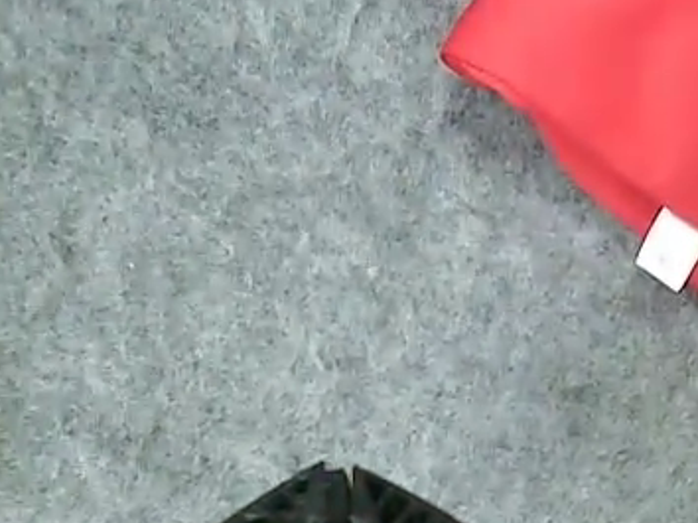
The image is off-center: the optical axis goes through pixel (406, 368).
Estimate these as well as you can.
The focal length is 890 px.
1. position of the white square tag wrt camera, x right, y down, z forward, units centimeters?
(6.3, -2.8, 21.6)
